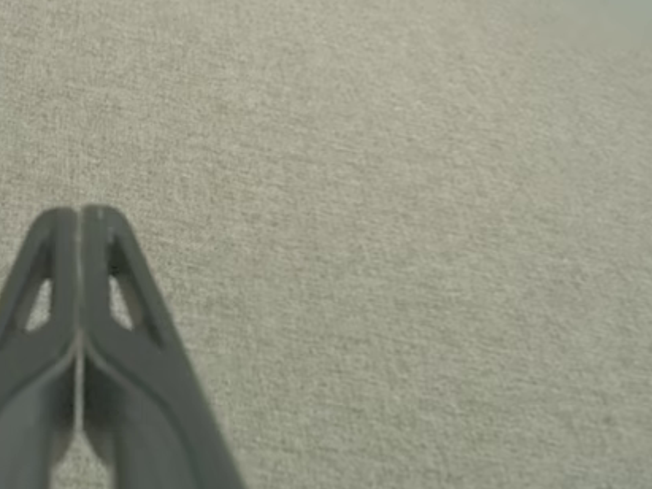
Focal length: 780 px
is the spot at (287, 0) further away than 600 millimetres from cam
Answer:
no
In this picture, how far from the camera is the spot at (383, 375)? In millimetres, please. Tell me briefly.
Answer:
From the viewpoint of this photo, the spot at (383, 375) is 219 millimetres away.
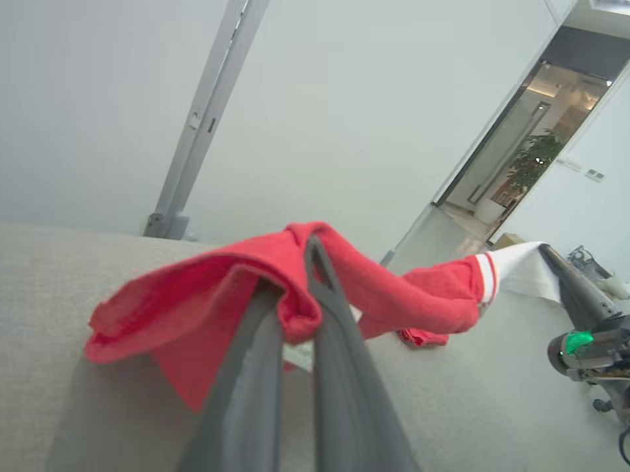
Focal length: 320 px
is the spot at (576, 63) further away than 8000 millimetres from cam
Answer:
no
In this picture, how far from the camera is the spot at (189, 184)? In millimetres, please. Tell me briefly.
Answer:
From the viewpoint of this photo, the spot at (189, 184) is 774 millimetres away.
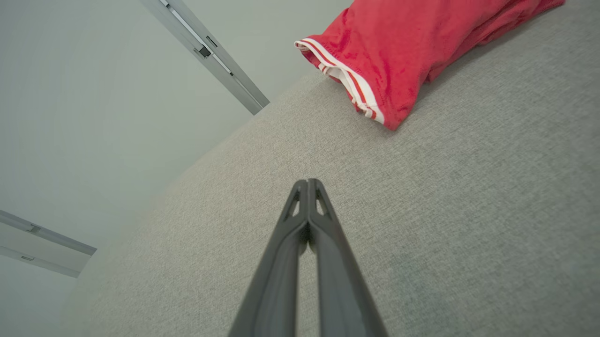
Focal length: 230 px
is the spot at (92, 96) further away than 1000 millimetres from cam
Answer:
no
In this picture, how far from the camera is the spot at (244, 252)? In millimetres, please. Tell me briefly.
Answer:
From the viewpoint of this photo, the spot at (244, 252) is 223 millimetres away.
